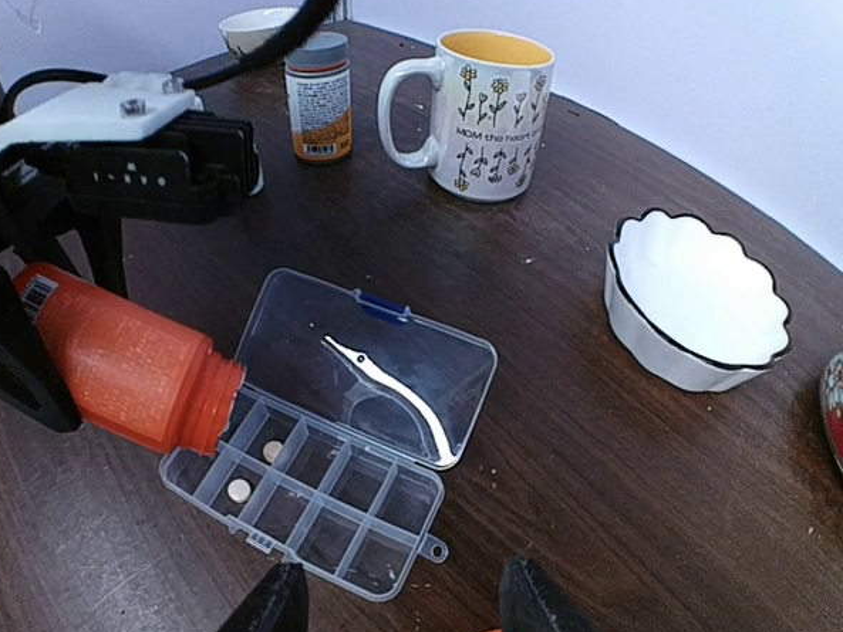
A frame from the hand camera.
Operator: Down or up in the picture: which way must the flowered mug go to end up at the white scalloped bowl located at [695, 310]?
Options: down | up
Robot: down
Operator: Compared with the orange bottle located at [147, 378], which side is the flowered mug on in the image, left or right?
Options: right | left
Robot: right
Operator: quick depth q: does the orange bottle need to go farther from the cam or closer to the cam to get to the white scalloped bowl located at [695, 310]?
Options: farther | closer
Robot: farther
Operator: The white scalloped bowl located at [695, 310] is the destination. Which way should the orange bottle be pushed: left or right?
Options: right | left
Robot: right
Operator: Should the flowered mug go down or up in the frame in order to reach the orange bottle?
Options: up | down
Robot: down
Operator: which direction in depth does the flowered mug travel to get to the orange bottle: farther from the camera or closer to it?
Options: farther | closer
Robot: closer
